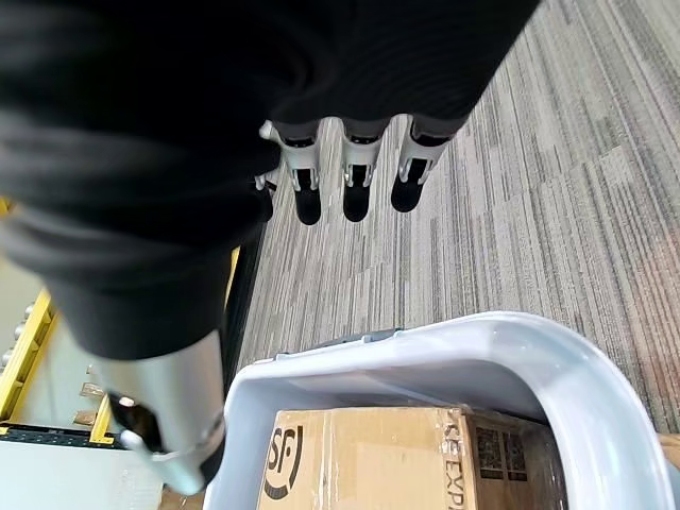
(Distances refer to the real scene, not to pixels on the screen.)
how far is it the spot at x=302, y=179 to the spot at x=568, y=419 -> roughly 13.7 centimetres
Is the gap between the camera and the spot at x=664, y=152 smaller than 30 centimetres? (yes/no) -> no
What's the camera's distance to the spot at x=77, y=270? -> It's 5.3 centimetres away.
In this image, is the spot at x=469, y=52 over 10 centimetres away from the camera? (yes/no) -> no
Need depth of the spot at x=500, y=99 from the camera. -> It's 74.6 centimetres away.
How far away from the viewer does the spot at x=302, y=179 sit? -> Roughly 16.1 centimetres.
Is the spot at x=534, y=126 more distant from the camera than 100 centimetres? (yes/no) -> no
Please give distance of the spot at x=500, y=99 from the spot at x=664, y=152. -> roughly 36.5 centimetres
